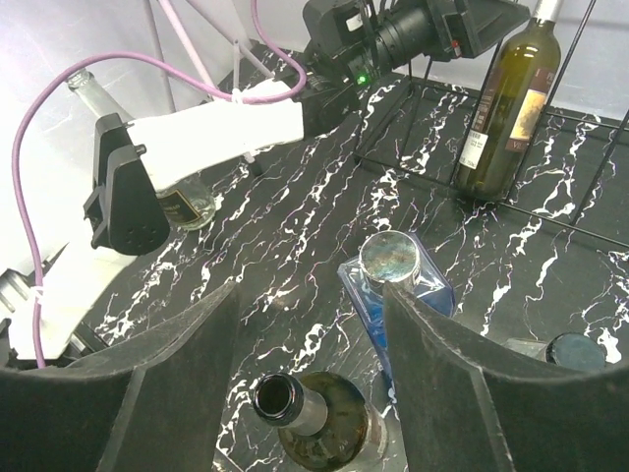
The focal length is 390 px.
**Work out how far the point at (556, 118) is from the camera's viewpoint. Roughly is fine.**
The distance from the camera to the point at (556, 118) comes out to 611 mm.

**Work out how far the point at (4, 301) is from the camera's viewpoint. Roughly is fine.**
The distance from the camera to the point at (4, 301) comes out to 711 mm.

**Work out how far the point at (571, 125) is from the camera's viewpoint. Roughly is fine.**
The distance from the camera to the point at (571, 125) comes out to 597 mm.

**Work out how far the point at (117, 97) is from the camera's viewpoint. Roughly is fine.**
The distance from the camera to the point at (117, 97) comes out to 768 mm.

